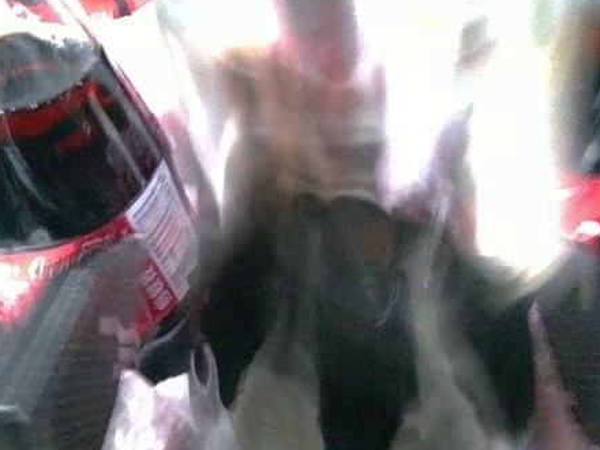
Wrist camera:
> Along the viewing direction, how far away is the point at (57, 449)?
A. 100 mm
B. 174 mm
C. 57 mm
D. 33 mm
C
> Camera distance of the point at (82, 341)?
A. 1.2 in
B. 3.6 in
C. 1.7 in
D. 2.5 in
D
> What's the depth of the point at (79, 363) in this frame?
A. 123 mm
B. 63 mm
B
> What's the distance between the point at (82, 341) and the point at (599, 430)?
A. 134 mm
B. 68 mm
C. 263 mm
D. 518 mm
B
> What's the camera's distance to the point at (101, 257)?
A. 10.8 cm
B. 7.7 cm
B
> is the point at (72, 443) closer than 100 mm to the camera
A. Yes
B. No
A
